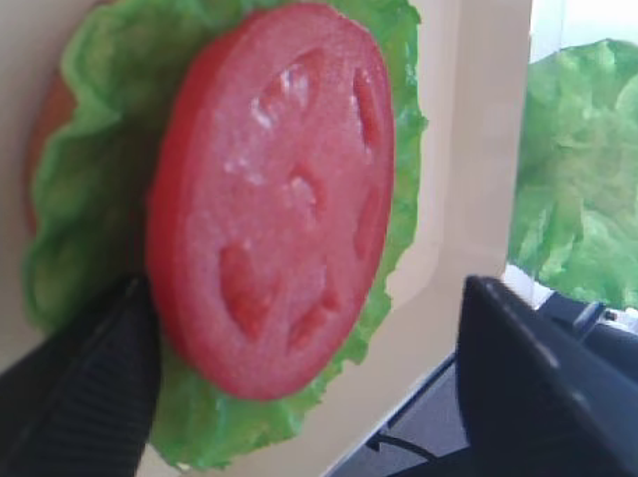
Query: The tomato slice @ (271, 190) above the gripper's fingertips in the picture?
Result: Yes
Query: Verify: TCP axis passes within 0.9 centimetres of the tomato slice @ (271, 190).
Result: No
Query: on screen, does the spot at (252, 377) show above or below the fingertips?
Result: Below
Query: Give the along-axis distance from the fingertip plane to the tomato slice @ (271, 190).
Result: About 7 millimetres
